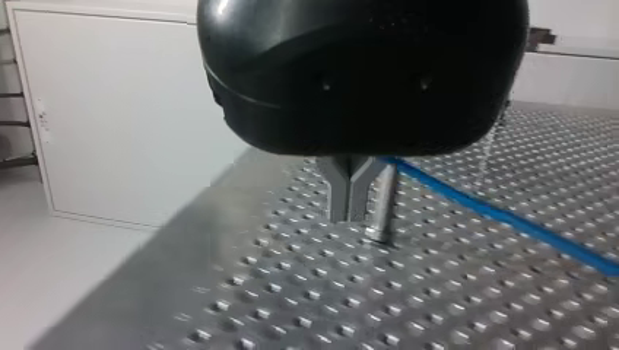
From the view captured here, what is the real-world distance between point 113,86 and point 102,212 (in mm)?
458

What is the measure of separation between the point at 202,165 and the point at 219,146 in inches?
3.68

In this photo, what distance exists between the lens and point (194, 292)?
21.8 cm

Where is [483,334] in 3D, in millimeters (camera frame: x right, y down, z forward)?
(78, 67, 205)

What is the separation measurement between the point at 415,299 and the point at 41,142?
61.69 inches

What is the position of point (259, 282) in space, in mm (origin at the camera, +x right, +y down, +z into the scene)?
(-29, 48, 228)

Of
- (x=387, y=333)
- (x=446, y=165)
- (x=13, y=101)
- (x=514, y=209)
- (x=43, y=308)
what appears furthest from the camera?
(x=13, y=101)

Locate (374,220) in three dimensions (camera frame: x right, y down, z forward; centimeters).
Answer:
(3.7, 2.0, 27.3)

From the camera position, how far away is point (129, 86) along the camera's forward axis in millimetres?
1305

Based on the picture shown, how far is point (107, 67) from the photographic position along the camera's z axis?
1.293 metres

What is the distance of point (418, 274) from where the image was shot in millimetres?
245

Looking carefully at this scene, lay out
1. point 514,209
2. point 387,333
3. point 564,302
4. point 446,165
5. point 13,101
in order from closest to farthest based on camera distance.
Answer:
1. point 387,333
2. point 564,302
3. point 514,209
4. point 446,165
5. point 13,101

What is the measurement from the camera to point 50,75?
134.3 cm

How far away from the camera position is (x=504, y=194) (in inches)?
13.82

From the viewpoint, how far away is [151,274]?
22.8cm

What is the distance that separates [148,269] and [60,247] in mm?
1394

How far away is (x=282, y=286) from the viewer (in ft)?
0.743

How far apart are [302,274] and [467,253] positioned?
10.4 cm

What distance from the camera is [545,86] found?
3.539ft

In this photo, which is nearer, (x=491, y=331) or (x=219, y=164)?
(x=491, y=331)

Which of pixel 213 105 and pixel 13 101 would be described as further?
pixel 13 101

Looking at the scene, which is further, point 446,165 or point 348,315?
point 446,165

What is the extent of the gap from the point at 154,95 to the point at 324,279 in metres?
1.210
